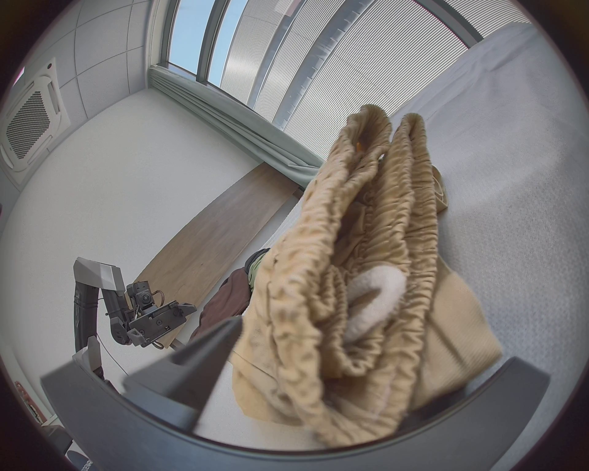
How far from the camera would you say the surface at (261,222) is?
110.9 centimeters
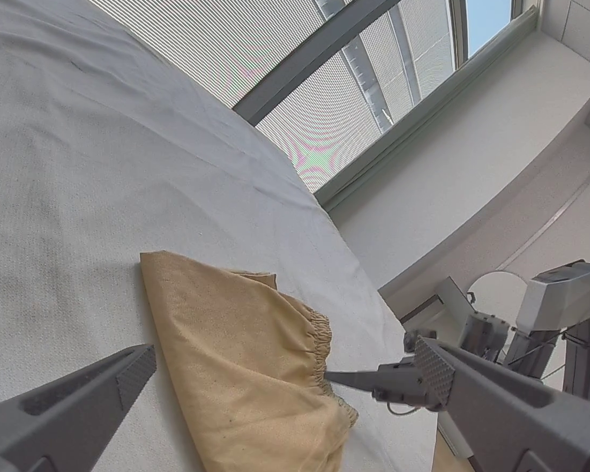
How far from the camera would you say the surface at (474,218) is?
188.1 centimeters
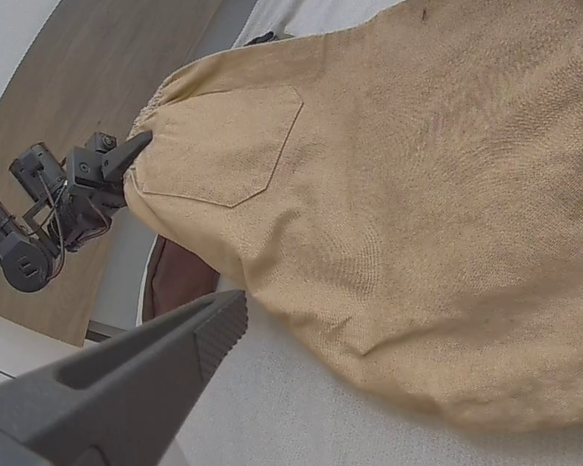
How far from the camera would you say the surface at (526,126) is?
14.4 centimeters
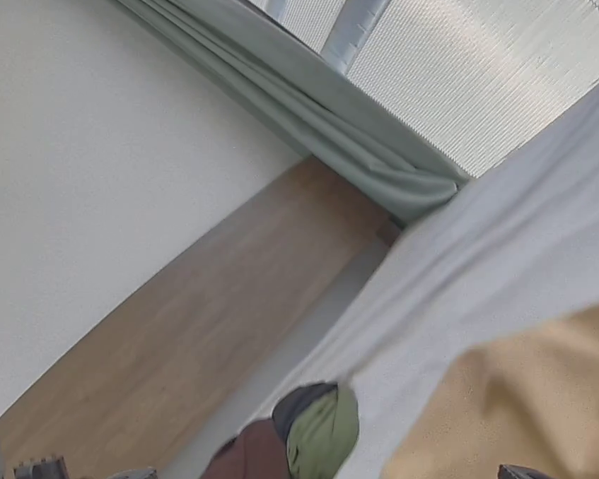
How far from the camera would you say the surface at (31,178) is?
108.7 centimeters
